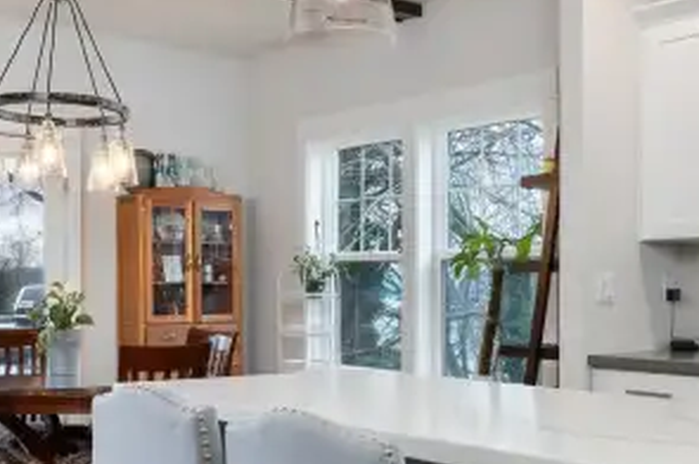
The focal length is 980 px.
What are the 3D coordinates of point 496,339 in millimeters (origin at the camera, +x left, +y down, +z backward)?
(-682, 506, -4593)

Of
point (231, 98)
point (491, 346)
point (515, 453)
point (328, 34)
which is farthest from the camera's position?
point (231, 98)

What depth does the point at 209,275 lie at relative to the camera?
6.05 m

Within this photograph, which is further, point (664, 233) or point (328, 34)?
point (664, 233)

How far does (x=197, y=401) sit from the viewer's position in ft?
6.92

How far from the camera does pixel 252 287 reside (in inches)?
256

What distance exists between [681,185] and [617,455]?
8.61 ft

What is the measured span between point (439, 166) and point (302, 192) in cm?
110

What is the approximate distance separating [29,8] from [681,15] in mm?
3382

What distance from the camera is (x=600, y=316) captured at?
390 centimetres

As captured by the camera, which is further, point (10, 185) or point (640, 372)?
point (10, 185)

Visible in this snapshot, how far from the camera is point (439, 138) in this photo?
5396 mm

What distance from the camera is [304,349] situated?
608cm

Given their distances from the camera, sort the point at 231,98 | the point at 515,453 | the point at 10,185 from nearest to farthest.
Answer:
the point at 515,453
the point at 10,185
the point at 231,98

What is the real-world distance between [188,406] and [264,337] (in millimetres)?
4505

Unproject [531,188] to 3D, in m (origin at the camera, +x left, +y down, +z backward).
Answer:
(-0.81, -0.19, -4.43)

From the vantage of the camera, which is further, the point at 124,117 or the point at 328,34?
the point at 124,117

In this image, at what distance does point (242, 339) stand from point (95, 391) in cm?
276

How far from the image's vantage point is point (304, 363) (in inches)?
239

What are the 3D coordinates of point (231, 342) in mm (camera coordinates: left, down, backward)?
(516, 480, -4228)

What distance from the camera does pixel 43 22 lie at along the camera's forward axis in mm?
5522

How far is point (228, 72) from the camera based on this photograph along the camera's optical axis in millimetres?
6565

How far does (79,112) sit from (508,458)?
4.90m
